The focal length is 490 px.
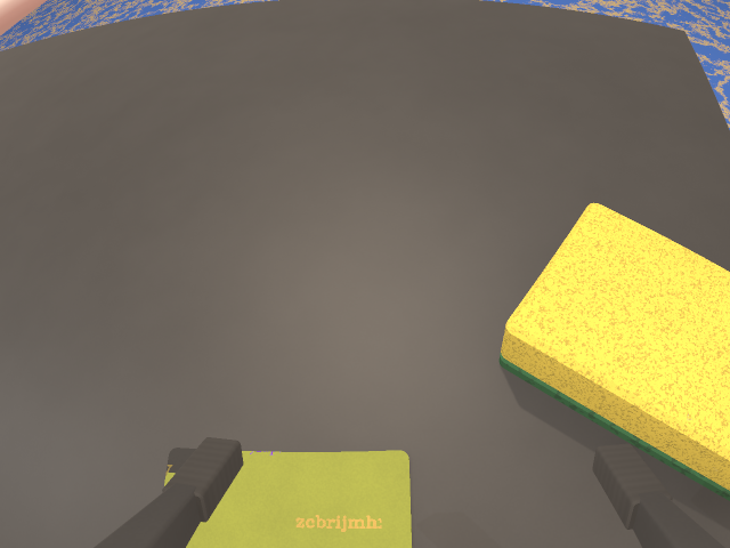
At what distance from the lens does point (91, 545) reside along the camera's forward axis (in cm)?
14.1

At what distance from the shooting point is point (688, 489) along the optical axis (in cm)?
12.5

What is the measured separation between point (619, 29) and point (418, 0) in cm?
16.5

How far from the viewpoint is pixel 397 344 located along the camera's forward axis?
17.6 cm

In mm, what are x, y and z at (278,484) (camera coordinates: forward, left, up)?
(149, 29, -69)

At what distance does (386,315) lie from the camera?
0.604 feet

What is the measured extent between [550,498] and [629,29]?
34.3 centimetres

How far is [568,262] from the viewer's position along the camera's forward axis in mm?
154

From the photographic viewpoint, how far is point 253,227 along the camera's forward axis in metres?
0.22

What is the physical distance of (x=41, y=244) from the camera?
0.24 meters

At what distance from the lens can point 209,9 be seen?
0.42 meters

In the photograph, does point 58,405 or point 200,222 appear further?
point 200,222

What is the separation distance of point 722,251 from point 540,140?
107 millimetres

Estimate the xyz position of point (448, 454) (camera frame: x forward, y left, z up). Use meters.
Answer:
(0.149, -0.026, -0.058)

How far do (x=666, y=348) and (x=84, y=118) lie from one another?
39.3cm
